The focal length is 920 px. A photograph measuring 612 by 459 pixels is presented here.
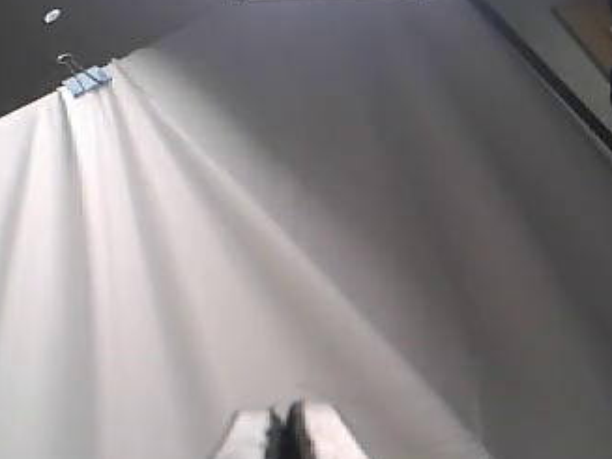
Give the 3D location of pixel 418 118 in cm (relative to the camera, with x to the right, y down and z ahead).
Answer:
(14.0, -13.8, 116.4)

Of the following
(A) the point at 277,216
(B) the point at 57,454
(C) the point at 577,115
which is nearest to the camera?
(B) the point at 57,454

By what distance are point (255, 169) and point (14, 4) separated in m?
1.860

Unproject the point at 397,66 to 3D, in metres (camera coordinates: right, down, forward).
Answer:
(0.117, -0.208, 1.191)

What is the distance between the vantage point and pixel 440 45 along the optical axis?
1.226 meters

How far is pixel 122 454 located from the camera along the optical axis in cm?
89.8

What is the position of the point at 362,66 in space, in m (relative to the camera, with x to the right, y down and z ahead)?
(0.071, -0.206, 1.178)

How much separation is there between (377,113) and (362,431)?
0.406 m

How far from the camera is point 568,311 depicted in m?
1.098

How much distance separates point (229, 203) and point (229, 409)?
236mm

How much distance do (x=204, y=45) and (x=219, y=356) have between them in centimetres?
40.6

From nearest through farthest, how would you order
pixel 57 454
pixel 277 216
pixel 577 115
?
pixel 57 454, pixel 277 216, pixel 577 115

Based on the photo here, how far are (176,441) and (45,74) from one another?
1.902 meters

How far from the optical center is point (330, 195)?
42.66 inches

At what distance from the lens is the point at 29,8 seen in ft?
8.774

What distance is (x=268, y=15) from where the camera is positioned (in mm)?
1184

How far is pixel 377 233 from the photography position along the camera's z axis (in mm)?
1075

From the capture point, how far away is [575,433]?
3.355 feet

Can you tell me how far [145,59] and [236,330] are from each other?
0.363 meters

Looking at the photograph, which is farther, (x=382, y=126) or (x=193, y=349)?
(x=382, y=126)

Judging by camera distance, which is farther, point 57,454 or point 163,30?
point 163,30

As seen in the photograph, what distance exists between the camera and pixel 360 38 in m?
1.197

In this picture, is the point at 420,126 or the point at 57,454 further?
the point at 420,126
